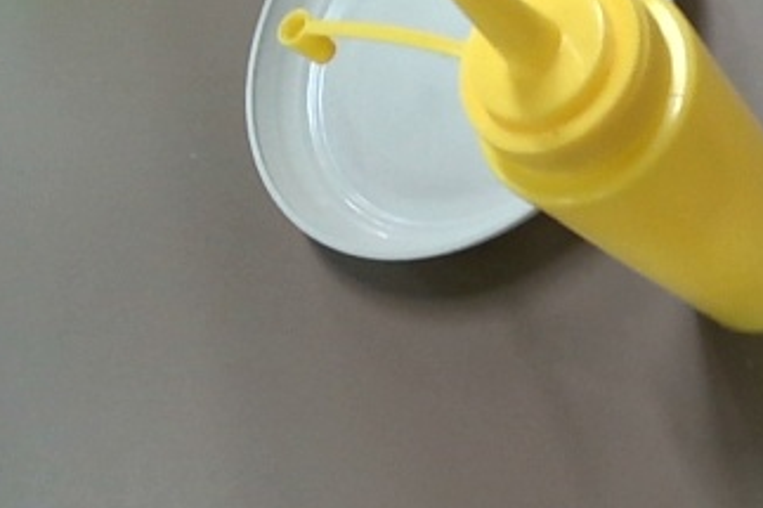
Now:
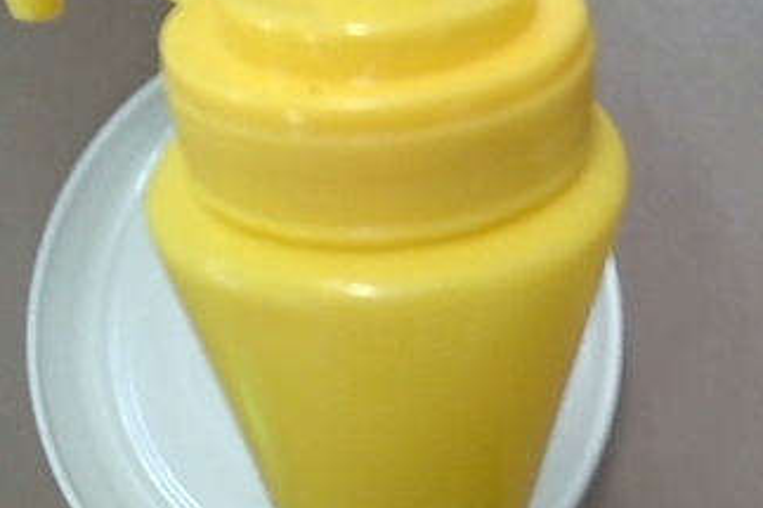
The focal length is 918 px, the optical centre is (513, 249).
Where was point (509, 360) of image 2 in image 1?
moved
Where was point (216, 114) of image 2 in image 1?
moved
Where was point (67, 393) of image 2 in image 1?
[278, 143]
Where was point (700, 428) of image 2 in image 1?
out of view
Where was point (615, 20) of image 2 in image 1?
out of view
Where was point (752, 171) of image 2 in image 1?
out of view
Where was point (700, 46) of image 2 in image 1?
out of view
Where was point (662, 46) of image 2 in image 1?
out of view
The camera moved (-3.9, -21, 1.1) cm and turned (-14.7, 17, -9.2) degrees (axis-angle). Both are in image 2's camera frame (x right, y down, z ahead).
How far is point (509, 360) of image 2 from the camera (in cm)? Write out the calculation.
In image 1: it moved, so can't triangulate
Estimated depth ≈ 7.8 cm
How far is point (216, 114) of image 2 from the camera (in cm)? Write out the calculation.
In image 1: it moved, so can't triangulate
Estimated depth ≈ 6.8 cm
